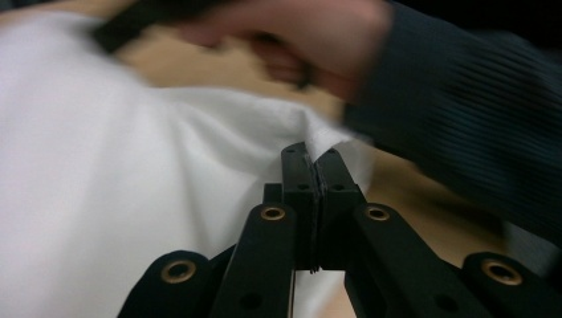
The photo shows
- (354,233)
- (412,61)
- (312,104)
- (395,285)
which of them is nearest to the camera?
(395,285)

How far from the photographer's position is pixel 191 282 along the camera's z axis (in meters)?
0.054

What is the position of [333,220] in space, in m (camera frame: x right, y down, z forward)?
(0.015, 0.017, 0.081)

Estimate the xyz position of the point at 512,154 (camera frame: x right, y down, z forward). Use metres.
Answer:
(0.132, -0.003, 0.163)

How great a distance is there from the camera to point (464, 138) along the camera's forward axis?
0.164 meters

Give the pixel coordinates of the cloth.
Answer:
(100, 164)

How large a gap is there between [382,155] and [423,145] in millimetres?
120

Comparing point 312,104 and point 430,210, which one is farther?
point 312,104

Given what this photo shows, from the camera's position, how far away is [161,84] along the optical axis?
12.36 inches

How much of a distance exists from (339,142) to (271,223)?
0.063 m

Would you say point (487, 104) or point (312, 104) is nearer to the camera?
point (487, 104)

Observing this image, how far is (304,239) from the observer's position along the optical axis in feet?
0.271

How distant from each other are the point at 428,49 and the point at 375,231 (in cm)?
12.3

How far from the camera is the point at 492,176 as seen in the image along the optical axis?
0.173 metres

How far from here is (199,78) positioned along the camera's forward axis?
33.2 centimetres

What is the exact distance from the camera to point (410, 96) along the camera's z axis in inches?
6.22

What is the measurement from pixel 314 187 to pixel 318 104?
26.3 centimetres

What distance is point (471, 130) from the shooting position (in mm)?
162
